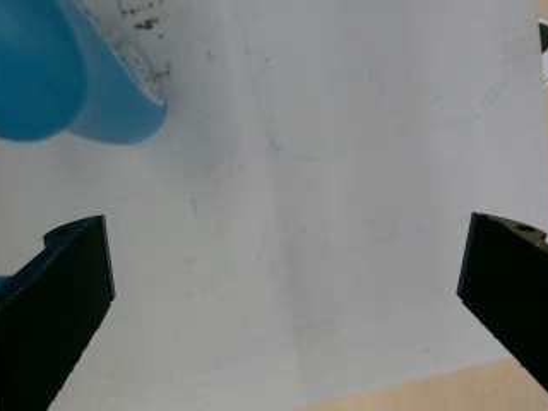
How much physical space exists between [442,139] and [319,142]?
0.296 feet

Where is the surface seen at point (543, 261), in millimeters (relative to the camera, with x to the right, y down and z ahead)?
(54, 11, 80)

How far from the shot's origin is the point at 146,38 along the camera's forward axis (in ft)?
0.809

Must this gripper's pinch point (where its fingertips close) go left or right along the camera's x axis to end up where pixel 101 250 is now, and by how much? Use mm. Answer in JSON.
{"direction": "left", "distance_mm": 44}

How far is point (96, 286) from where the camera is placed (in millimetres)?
89

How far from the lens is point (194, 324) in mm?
283

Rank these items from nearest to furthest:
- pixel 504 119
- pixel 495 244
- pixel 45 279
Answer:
1. pixel 45 279
2. pixel 495 244
3. pixel 504 119

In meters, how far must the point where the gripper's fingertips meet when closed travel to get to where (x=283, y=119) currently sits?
0.168

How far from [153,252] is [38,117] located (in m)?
0.172

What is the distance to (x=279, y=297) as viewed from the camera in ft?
0.941

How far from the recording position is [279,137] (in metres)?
0.267

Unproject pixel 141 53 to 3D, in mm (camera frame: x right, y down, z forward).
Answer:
(-91, -103, 246)

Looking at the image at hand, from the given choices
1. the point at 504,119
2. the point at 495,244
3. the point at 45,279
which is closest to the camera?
the point at 45,279

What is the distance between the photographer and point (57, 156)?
25.2 cm

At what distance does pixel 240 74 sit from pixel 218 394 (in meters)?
0.247

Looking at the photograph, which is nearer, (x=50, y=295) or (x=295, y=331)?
(x=50, y=295)

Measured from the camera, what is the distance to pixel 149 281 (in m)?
0.274

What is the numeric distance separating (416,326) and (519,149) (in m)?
0.153

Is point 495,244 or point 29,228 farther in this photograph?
point 29,228

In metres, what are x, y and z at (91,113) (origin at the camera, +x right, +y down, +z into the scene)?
(-0.074, -0.037, 0.146)

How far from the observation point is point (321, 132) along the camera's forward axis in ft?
0.885

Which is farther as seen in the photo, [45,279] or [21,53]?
[21,53]

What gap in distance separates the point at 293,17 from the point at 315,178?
0.367 feet

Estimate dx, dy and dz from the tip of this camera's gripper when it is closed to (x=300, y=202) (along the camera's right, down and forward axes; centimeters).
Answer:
(1.9, -1.0, 16.4)

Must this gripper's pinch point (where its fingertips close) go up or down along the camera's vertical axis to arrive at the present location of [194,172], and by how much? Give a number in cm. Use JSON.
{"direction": "up", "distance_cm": 3.3}

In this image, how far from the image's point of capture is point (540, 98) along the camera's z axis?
282 mm

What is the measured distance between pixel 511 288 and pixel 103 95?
0.488 ft
